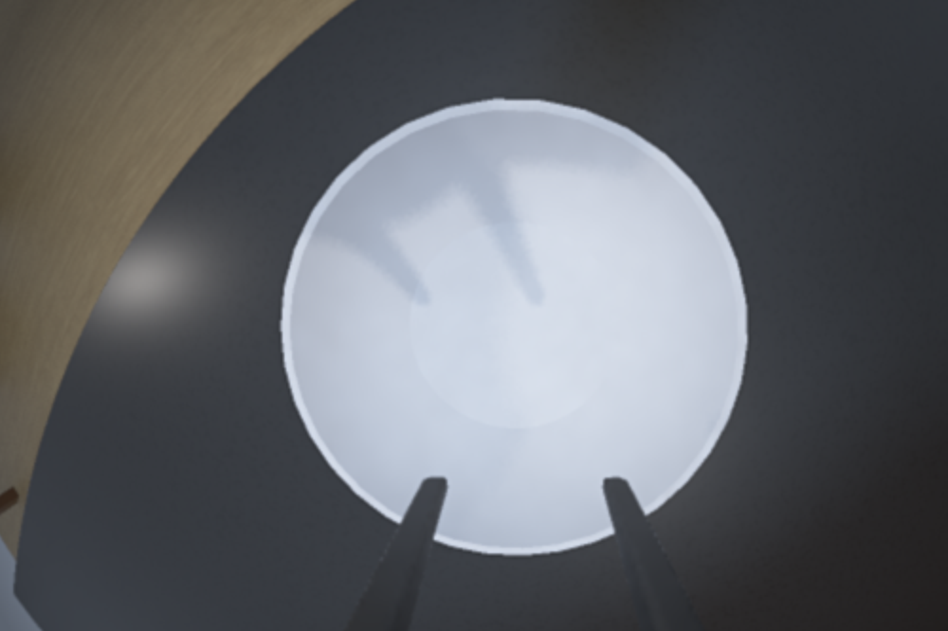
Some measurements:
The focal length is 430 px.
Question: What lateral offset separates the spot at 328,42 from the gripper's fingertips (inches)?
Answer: 3.1 in left

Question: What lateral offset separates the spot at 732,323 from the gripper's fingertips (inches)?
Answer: 2.4 in right

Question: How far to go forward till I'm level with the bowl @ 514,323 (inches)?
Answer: 2.8 in

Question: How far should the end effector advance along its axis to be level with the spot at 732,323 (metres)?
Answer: 0.035 m

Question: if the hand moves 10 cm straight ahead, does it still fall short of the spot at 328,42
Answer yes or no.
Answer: no

